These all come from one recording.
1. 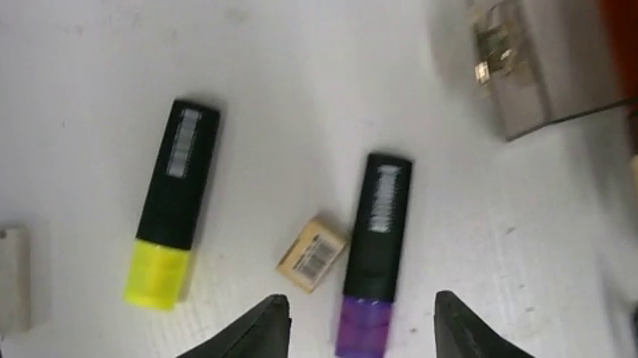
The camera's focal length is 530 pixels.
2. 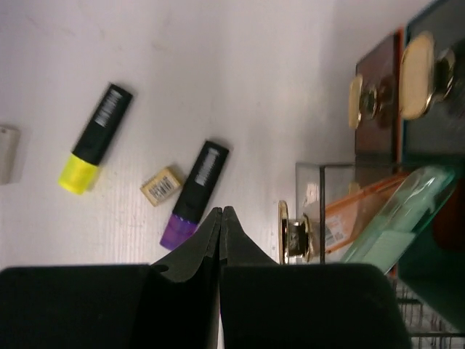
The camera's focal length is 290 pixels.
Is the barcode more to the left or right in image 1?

left

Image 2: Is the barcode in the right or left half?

left

